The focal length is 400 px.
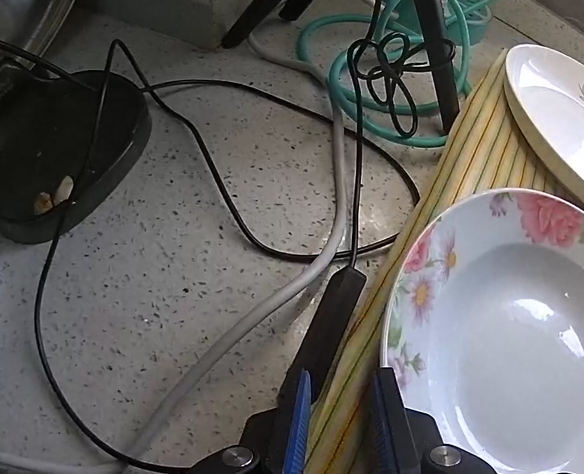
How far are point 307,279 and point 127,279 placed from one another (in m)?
0.097

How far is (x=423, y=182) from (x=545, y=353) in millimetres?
131

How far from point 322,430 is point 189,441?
0.218 ft

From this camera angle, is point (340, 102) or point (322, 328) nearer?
point (322, 328)

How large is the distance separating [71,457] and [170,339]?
0.081 metres

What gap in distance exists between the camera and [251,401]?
17.8 cm

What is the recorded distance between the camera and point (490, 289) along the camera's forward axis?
17.4 cm

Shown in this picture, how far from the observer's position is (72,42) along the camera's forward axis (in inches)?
11.51

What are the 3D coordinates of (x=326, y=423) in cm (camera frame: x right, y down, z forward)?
(1.2, 7.3, 14.5)

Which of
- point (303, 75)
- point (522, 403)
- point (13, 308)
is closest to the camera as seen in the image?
point (522, 403)

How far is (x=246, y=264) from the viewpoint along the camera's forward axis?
0.691ft

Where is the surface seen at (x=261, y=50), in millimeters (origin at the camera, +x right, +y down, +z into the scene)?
(-26, -144, 287)

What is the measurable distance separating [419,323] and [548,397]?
0.292 ft

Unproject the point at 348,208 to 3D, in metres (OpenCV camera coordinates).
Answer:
(0.033, -0.017, 0.232)

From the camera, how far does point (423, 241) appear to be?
0.154m

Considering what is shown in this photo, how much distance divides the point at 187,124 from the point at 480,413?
23.1 centimetres

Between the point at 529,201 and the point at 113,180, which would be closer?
the point at 529,201

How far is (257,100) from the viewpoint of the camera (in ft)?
0.880

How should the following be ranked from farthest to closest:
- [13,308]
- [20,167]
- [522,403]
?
[20,167]
[13,308]
[522,403]

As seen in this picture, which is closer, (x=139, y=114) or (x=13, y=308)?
(x=13, y=308)

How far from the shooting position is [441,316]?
157 mm

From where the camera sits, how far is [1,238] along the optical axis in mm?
202

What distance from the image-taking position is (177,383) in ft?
0.538
